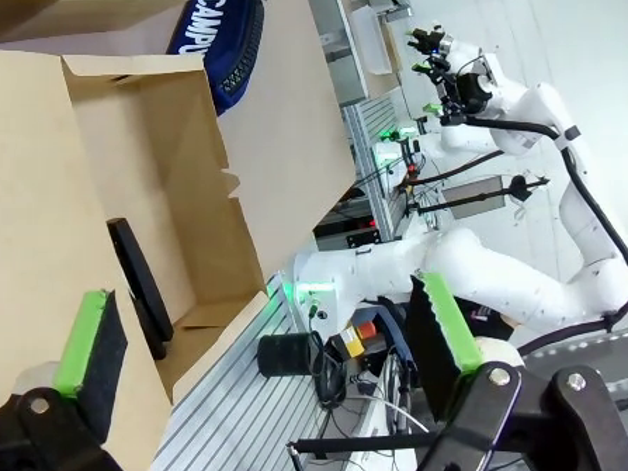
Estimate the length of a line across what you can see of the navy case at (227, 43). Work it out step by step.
Actual size ~ 10.8 cm
Opposite edges: (175, 27), (257, 53)
Size in pixels = sqrt((257 - 175)**2 + (53 - 27)**2) = 86 px
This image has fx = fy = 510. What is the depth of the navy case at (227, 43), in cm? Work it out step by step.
Depth = focal length * actual size / size in pixels = 510 * 10.8 / 86 = 64.0 cm
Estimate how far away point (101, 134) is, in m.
0.44
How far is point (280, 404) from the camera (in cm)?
91.3
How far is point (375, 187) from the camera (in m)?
2.12
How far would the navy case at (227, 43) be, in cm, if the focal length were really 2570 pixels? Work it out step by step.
Depth = focal length * actual size / size in pixels = 2570 * 10.8 / 86 = 322.7 cm
